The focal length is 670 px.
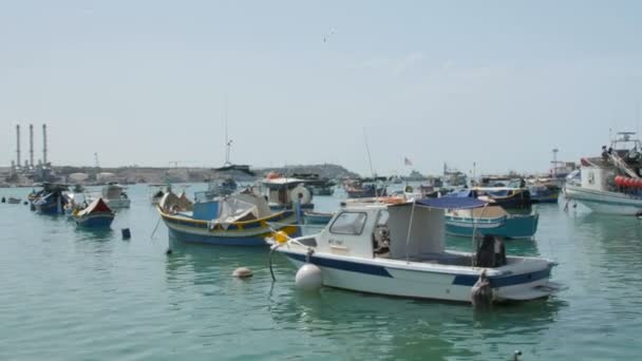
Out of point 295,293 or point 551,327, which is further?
point 295,293

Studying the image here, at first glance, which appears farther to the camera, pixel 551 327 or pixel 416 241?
pixel 416 241

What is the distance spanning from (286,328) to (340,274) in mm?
3360

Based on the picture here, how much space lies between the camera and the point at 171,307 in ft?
57.8

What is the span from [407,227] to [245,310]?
4.79m

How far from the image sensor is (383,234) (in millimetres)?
18328

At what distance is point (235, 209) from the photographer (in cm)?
3153

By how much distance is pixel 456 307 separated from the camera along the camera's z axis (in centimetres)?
1606

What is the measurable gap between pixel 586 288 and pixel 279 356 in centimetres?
1011

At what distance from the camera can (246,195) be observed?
103ft

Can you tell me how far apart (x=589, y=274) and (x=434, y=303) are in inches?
295

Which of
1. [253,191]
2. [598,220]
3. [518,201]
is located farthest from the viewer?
[518,201]

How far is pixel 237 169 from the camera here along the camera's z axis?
38.6m

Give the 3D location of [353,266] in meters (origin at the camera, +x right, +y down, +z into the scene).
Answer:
(0.84, 2.26, 17.66)

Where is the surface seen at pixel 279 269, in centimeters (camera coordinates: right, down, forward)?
(-147, 314, 2367)

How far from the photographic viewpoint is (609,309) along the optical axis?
16.1 m

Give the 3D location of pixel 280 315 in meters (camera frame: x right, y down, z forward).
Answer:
(-0.99, 3.29, 16.45)

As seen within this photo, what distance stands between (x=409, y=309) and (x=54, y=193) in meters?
59.3

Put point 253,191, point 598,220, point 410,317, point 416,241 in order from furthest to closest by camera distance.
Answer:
point 598,220, point 253,191, point 416,241, point 410,317

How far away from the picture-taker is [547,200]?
7338 cm

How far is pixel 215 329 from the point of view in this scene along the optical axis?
15.1 metres

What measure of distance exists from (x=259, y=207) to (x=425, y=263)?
15418 mm

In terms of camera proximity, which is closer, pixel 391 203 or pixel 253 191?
pixel 391 203
